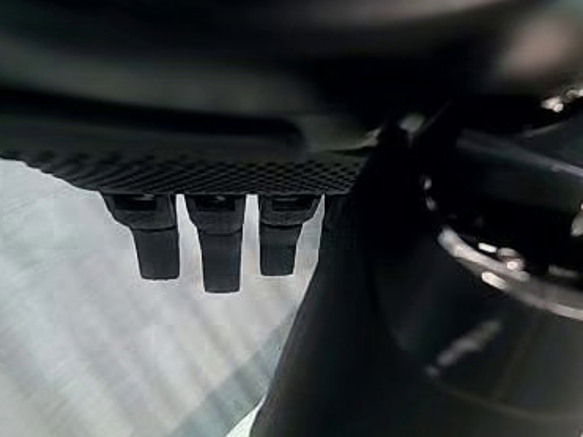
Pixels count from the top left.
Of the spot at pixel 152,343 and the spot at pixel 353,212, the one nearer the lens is the spot at pixel 353,212.
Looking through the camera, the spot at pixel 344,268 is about 0.068 metres away.
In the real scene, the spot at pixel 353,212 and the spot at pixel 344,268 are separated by 0.008 metres, point to point.
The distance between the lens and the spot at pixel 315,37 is 0.052 metres.
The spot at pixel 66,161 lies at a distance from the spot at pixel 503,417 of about 0.072 metres.
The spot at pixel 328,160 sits 0.077 metres from the camera.
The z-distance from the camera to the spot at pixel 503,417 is 0.061 metres.
